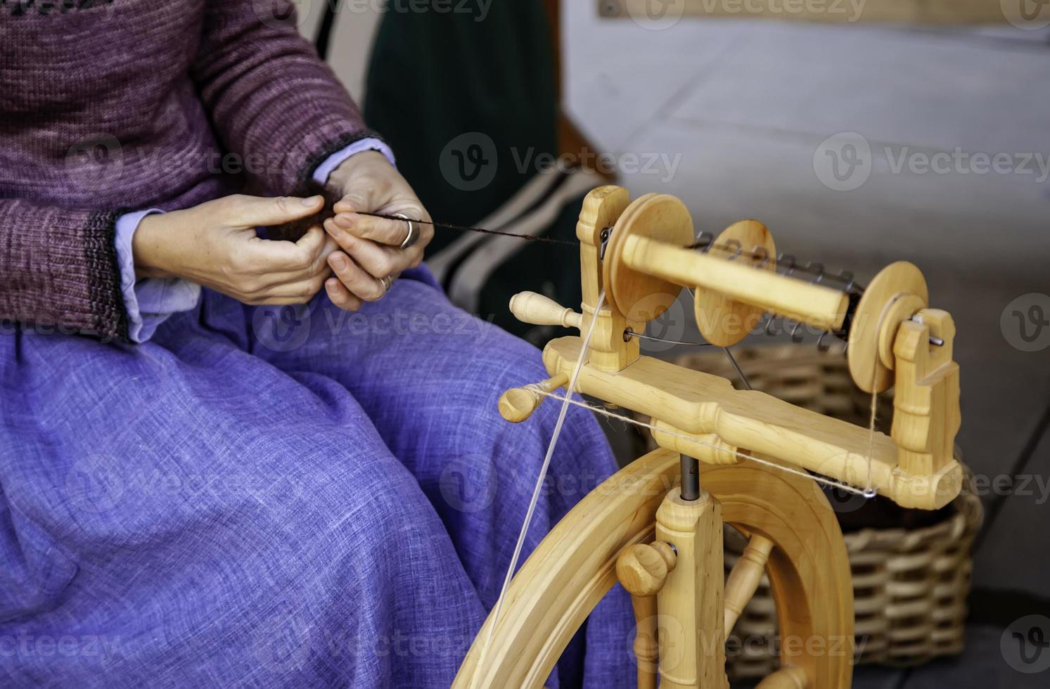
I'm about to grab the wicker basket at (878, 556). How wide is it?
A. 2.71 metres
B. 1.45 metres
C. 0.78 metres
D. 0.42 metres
D
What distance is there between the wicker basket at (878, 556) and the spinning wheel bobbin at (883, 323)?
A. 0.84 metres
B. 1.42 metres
A
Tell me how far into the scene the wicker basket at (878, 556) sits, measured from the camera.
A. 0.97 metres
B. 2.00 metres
B
